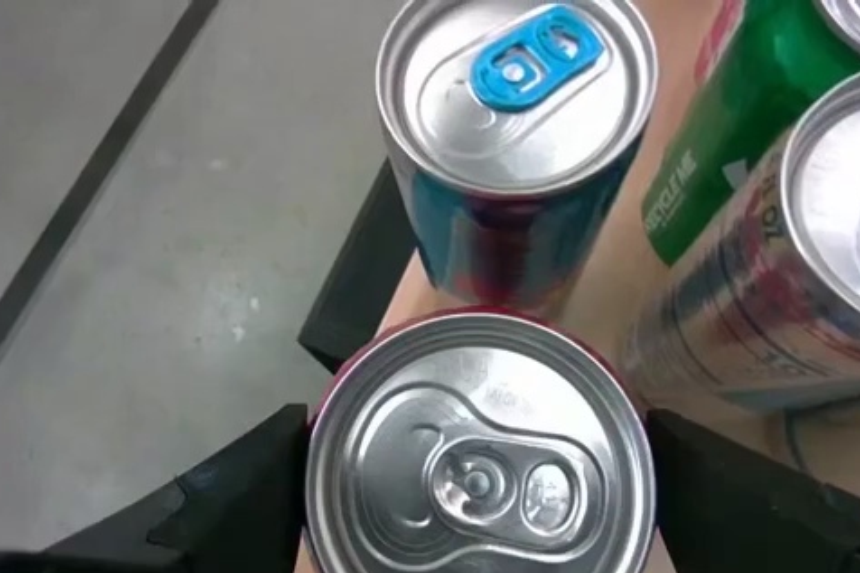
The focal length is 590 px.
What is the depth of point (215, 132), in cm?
141.9
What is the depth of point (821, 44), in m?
0.118
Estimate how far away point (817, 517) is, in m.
0.065
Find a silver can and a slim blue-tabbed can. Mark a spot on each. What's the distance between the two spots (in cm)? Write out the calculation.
Silver can: at (479, 487), depth ≈ 8.3 cm
Slim blue-tabbed can: at (515, 78), depth ≈ 10.2 cm
Difference across the image ≈ 6.7 cm
Depth difference = 10.2 - 8.3 = 1.9 cm
Straight-line distance = √(difference across the image² + depth difference²) = √(6.7² + 1.9²) = 7.0 cm
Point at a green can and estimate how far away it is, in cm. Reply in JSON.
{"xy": [788, 46], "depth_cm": 12.4}
